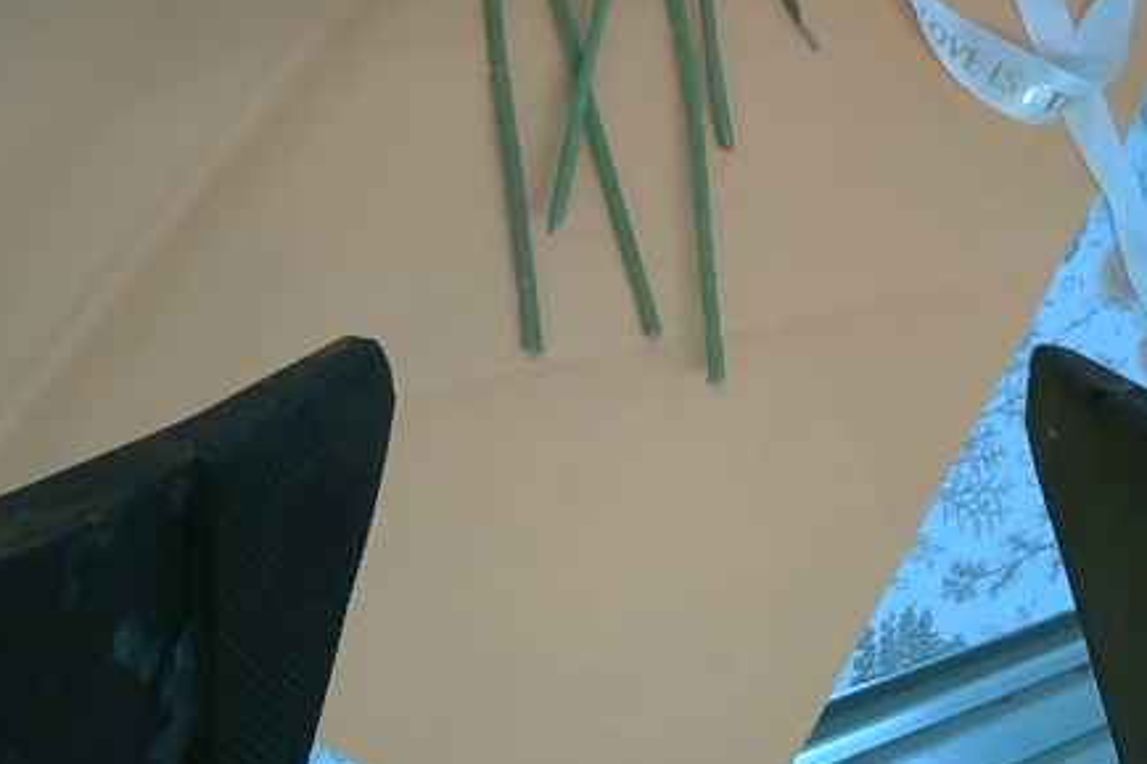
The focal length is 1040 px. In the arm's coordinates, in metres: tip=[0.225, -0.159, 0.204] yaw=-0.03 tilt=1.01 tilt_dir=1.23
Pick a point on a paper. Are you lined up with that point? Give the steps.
Paper: at (632, 561)
Spot straight below the gripper: (436, 332)
Error right in the picture ≈ 0.068 m
Error up in the picture ≈ -0.078 m
Picture right, in the arm's axes = (cos(yaw), sin(yaw)) = (cos(-0.03), sin(-0.03)) = (1.000, -0.030)
Picture up, in the arm's axes = (-sin(yaw), cos(yaw)) = (0.030, 1.000)
Move = error right × picture right + error up × picture up = 0.068 × (1.000, -0.030) + (-0.078) × (0.030, 1.000) = (0.066, -0.080) m
Target = tip + move = (0.225, -0.159) + (0.066, -0.080) = (0.291, -0.239) m
Length of the move = √(0.066² + (-0.080)²) = 0.104 m
Lined up (within 0.02 m)? 0.104 ≥ 0.02, so no
